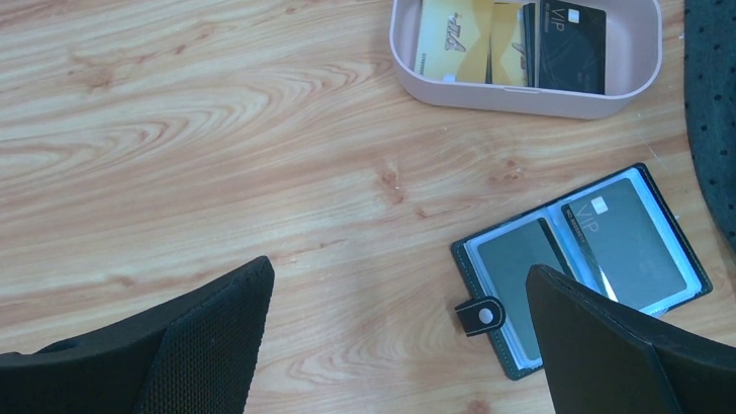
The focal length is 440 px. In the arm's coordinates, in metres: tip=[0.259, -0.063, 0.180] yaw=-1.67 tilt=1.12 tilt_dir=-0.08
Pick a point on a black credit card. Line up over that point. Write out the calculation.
Black credit card: at (571, 45)
Where the gripper would land: (411, 299)
Gap right in the image ~ 0.120 m
Gap up in the image ~ 0.192 m
Image right, in the arm's axes = (cos(yaw), sin(yaw)) = (cos(-1.67), sin(-1.67)) = (-0.099, -0.995)
Image up, in the arm's axes = (-sin(yaw), cos(yaw)) = (0.995, -0.099)
Move = gap right * image right + gap up * image up = 0.120 * (-0.099, -0.995) + 0.192 * (0.995, -0.099) = (0.179, -0.138) m
Goal = tip + move = (0.259, -0.063) + (0.179, -0.138) = (0.438, -0.201) m
Distance to move = sqrt(0.179**2 + (-0.138)**2) = 0.226 m
Lined up already (within 0.02 m)? 0.226 >= 0.02, so no
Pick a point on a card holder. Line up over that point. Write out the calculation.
Card holder: at (604, 234)
Where the gripper would land: (411, 299)
Gap right in the image ~ 0.134 m
Gap up in the image ~ 0.047 m
Image right, in the arm's axes = (cos(yaw), sin(yaw)) = (cos(-1.67), sin(-1.67)) = (-0.099, -0.995)
Image up, in the arm's axes = (-sin(yaw), cos(yaw)) = (0.995, -0.099)
Move = gap right * image right + gap up * image up = 0.134 * (-0.099, -0.995) + 0.047 * (0.995, -0.099) = (0.033, -0.138) m
Goal = tip + move = (0.259, -0.063) + (0.033, -0.138) = (0.292, -0.201) m
Distance to move = sqrt(0.033**2 + (-0.138)**2) = 0.142 m
Lined up already (within 0.02 m)? 0.142 >= 0.02, so no
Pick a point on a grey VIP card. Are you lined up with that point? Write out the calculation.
Grey VIP card: at (628, 256)
Where the gripper would land: (411, 299)
Gap right in the image ~ 0.150 m
Gap up in the image ~ 0.031 m
Image right, in the arm's axes = (cos(yaw), sin(yaw)) = (cos(-1.67), sin(-1.67)) = (-0.099, -0.995)
Image up, in the arm's axes = (-sin(yaw), cos(yaw)) = (0.995, -0.099)
Move = gap right * image right + gap up * image up = 0.150 * (-0.099, -0.995) + 0.031 * (0.995, -0.099) = (0.016, -0.152) m
Goal = tip + move = (0.259, -0.063) + (0.016, -0.152) = (0.275, -0.215) m
Distance to move = sqrt(0.016**2 + (-0.152)**2) = 0.153 m
Lined up (within 0.02 m)? 0.153 >= 0.02, so no
